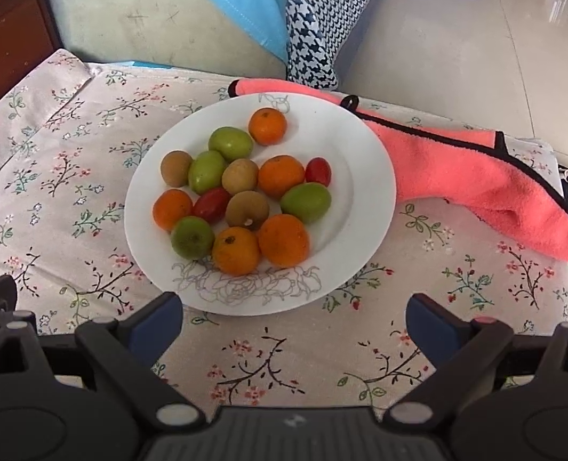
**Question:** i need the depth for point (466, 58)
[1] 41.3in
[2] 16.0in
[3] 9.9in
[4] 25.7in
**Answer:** [1] 41.3in

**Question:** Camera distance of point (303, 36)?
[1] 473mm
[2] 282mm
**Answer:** [1] 473mm

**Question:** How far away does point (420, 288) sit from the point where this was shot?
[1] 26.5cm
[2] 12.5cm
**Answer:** [1] 26.5cm

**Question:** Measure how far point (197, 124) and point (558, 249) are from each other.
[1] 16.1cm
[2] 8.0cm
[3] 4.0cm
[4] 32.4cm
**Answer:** [4] 32.4cm

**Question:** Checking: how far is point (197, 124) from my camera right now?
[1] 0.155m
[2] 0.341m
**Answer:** [2] 0.341m

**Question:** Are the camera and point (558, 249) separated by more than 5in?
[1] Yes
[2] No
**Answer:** [1] Yes

